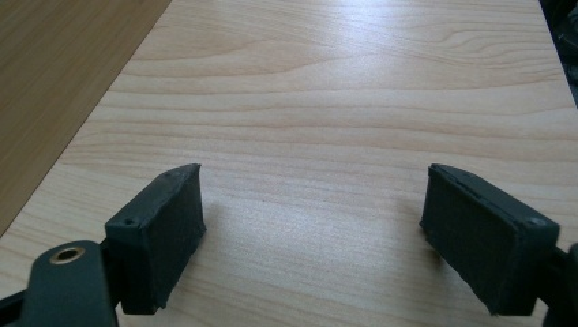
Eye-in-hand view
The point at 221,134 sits 12.1 cm from the camera.
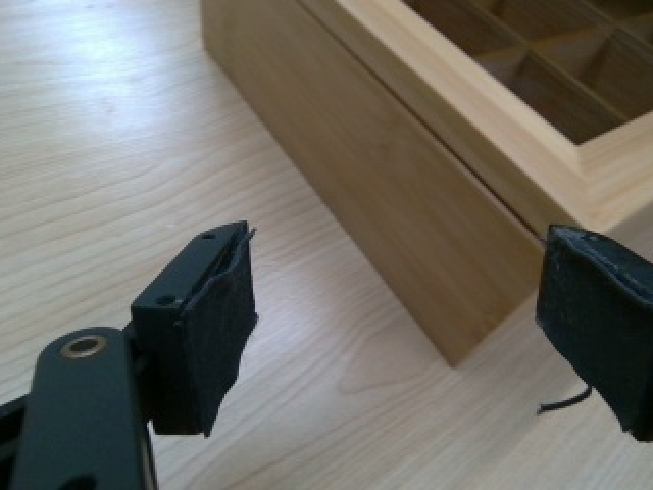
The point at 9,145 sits 20.2 cm from the camera.
